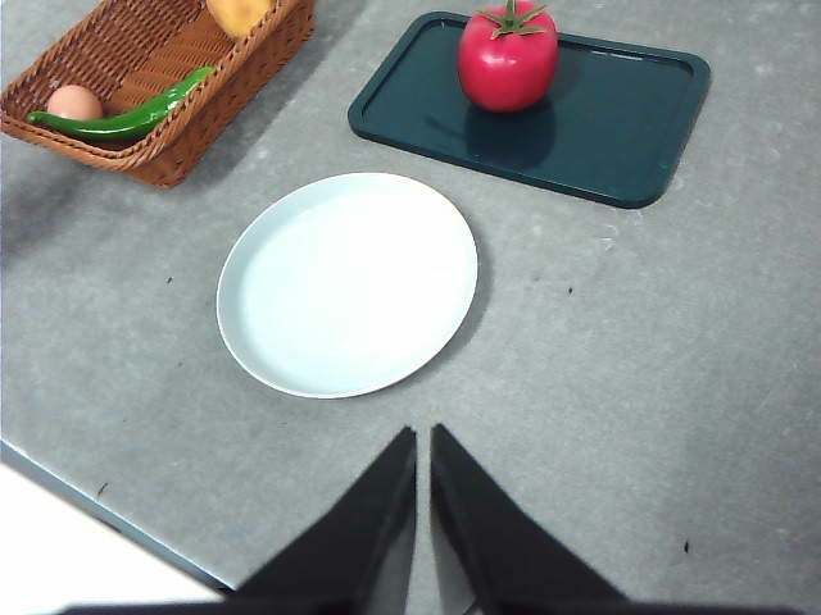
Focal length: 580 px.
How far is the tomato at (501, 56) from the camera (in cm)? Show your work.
True size: about 7.5 cm
Endpoints: (457, 56), (557, 56)
Size in the image = 557 - 457 = 100 px
Depth = focal length * true size / size in the image = 580 * 7.5 / 100 = 43.5 cm
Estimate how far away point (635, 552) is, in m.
0.304
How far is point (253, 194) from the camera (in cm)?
48.1
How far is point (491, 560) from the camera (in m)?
0.073
